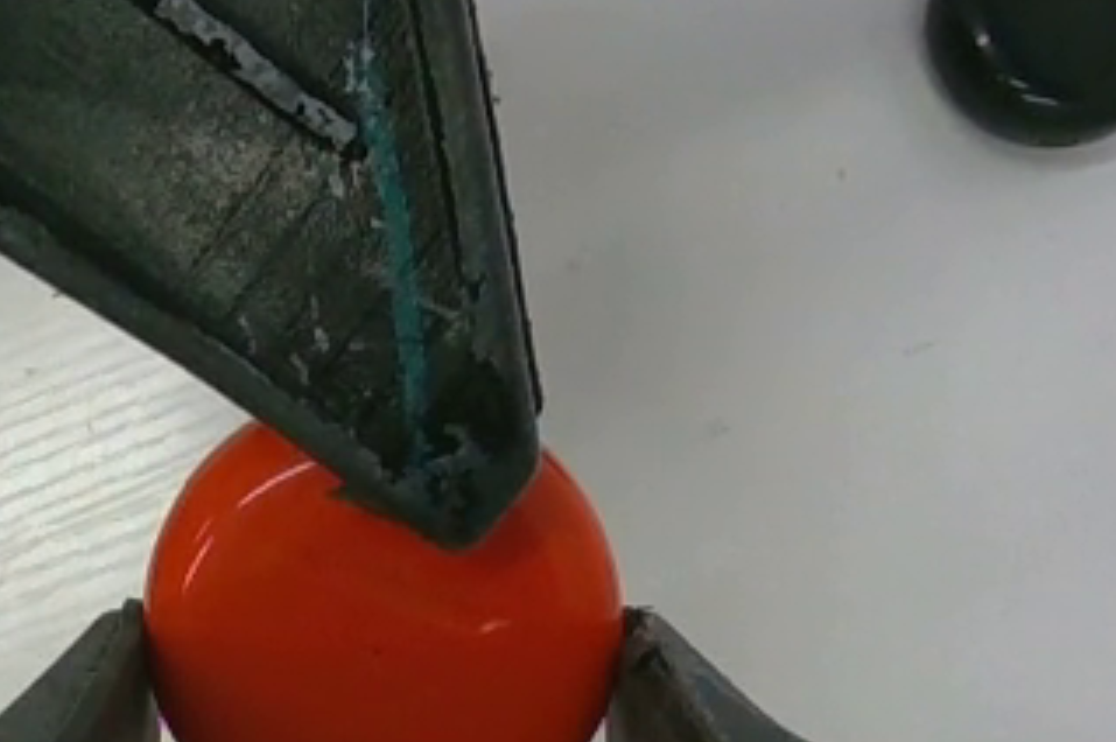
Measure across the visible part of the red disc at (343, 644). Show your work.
Actual size: about 4.6 cm
Edge pixels: (147, 623), (609, 674)
Size in pixels = sqrt((609 - 147)^2 + (674 - 623)^2) = 465 px
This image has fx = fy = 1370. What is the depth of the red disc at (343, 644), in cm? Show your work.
Depth = focal length * actual size / size in pixels = 1370 * 4.6 / 465 = 13.6 cm
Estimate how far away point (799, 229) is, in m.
0.273
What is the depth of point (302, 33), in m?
0.107
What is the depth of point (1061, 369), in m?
0.267
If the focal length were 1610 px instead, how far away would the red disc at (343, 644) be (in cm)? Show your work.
Depth = focal length * actual size / size in pixels = 1610 * 4.6 / 465 = 15.9 cm
